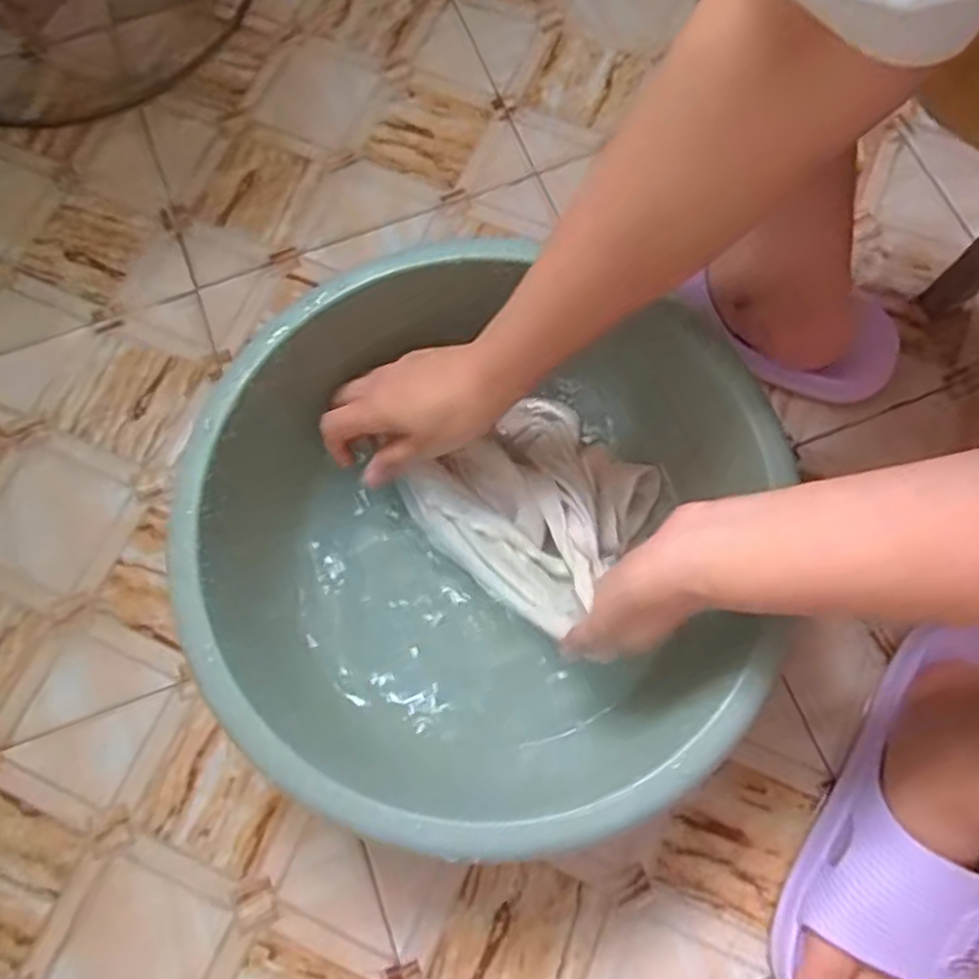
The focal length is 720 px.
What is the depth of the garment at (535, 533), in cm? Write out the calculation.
Opposite edges: (403, 470), (581, 619)
True size: about 15.9 cm
Size in pixels = sqrt((581 - 403)^2 + (619 - 470)^2) = 232 px
Distance = focal length * true size / size in pixels = 720 * 15.9 / 232 = 49.3 cm
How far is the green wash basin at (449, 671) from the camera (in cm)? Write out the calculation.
Opposite edges: (174, 483), (796, 483)
True size: about 39.0 cm
Size in pixels = 796 - 174 = 622 px
Distance = focal length * true size / size in pixels = 720 * 39.0 / 622 = 45.1 cm
